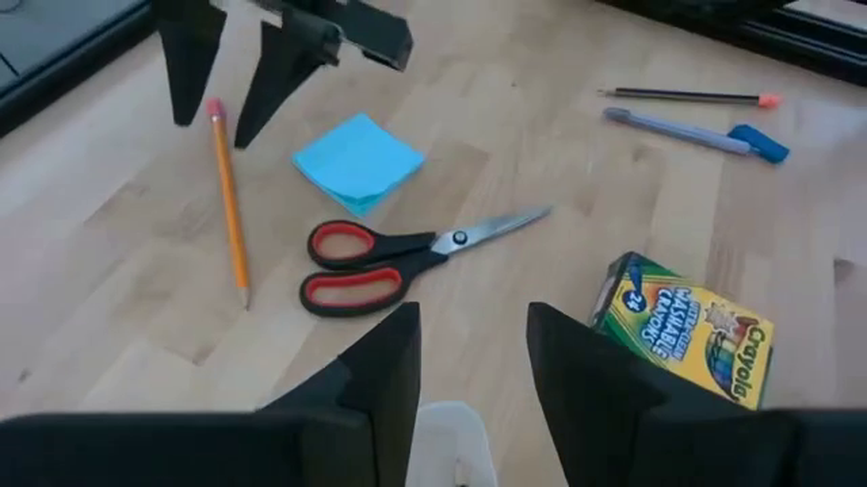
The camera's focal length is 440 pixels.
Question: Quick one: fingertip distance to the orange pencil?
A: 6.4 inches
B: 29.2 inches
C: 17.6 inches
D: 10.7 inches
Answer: D

